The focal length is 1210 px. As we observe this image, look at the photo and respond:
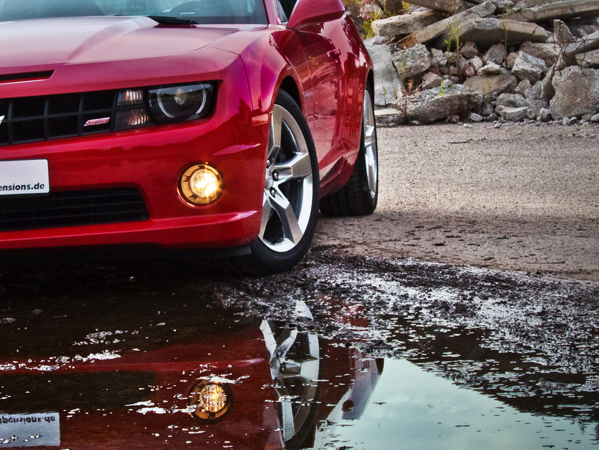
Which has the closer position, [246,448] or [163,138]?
[246,448]

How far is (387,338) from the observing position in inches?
143

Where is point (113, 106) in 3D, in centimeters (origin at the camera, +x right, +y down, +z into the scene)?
(-63, -40, 408)

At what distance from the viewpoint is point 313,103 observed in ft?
17.1

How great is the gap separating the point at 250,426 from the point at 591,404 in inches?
32.2

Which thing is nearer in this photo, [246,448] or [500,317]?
[246,448]

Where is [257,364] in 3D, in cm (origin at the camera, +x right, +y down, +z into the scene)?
(-12, 38, 333)

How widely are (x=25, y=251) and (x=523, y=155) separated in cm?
644

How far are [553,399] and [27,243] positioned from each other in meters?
1.90

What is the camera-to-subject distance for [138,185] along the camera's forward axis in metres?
4.04

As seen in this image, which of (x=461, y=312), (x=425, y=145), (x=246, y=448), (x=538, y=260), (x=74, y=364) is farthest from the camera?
(x=425, y=145)

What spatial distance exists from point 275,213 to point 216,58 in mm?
737

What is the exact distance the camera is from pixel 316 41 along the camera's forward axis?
5582 millimetres

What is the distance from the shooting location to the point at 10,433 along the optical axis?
8.88 ft

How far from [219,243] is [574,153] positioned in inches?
247

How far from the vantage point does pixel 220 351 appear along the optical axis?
137 inches

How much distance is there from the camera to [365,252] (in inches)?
206

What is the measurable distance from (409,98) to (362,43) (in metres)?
7.53

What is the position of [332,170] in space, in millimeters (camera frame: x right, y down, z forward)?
(152, -252, 5543)

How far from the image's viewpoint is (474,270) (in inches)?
186

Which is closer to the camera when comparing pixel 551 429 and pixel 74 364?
pixel 551 429

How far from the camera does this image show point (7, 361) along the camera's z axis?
339cm

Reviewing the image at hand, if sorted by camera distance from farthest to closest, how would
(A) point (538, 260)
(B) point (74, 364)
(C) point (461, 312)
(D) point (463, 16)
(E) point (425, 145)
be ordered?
(D) point (463, 16) > (E) point (425, 145) > (A) point (538, 260) > (C) point (461, 312) > (B) point (74, 364)
